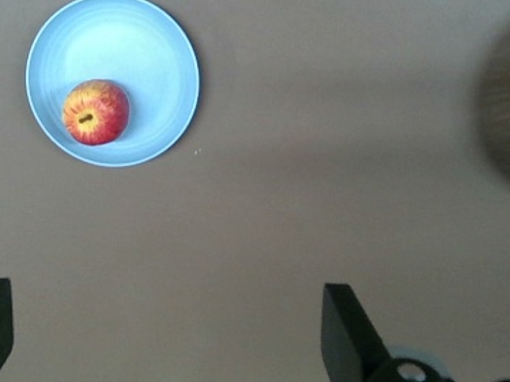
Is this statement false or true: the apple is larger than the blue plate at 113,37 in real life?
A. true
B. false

B. false

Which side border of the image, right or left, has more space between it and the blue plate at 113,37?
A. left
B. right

B. right

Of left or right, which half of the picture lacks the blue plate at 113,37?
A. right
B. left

A. right

